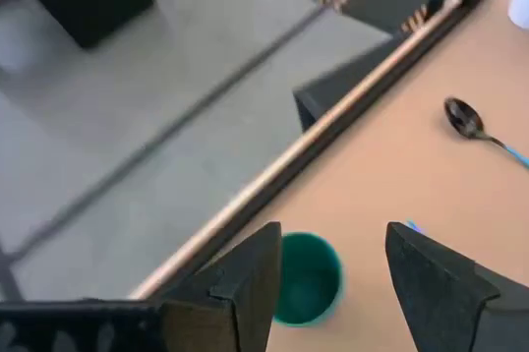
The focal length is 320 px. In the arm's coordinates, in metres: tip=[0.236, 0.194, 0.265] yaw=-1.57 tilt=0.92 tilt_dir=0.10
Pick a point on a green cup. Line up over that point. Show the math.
Green cup: pixel (310, 291)
Spot straight below the gripper: (349, 334)
Offset right in the image ≈ -0.041 m
Offset up in the image ≈ 0.043 m
Image right, in the arm's axes = (cos(yaw), sin(yaw)) = (cos(-1.57), sin(-1.57)) = (0.001, -1.000)
Image up, in the arm's axes = (-sin(yaw), cos(yaw)) = (1.000, 0.001)
Move = offset right · image right + offset up · image up = -0.041 · (0.001, -1.000) + 0.043 · (1.000, 0.001) = (0.043, 0.041) m
Target = tip + move = (0.236, 0.194) + (0.043, 0.041) = (0.279, 0.235) m
Distance to move = √(0.043² + 0.041²) = 0.059 m
Lined up already (within 0.02 m)? 0.059 ≥ 0.02, so no
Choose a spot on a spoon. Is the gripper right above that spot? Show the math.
Spoon: pixel (465, 119)
Spot straight below the gripper: (349, 334)
Offset right in the image ≈ 0.168 m
Offset up in the image ≈ 0.247 m
Image right, in the arm's axes = (cos(yaw), sin(yaw)) = (cos(-1.57), sin(-1.57)) = (0.001, -1.000)
Image up, in the arm's axes = (-sin(yaw), cos(yaw)) = (1.000, 0.001)
Move = offset right · image right + offset up · image up = 0.168 · (0.001, -1.000) + 0.247 · (1.000, 0.001) = (0.247, -0.168) m
Target = tip + move = (0.236, 0.194) + (0.247, -0.168) = (0.483, 0.026) m
Distance to move = √(0.247² + (-0.168)²) = 0.299 m
Lined up (within 0.02 m)? 0.299 ≥ 0.02, so no
